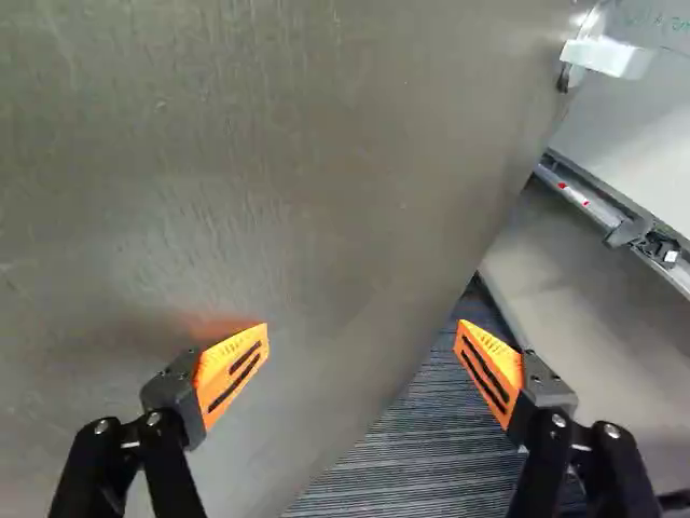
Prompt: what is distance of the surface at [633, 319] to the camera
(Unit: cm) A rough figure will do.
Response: 76 centimeters

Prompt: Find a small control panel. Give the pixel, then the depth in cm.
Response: not found

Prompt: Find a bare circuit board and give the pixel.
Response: bare circuit board not found

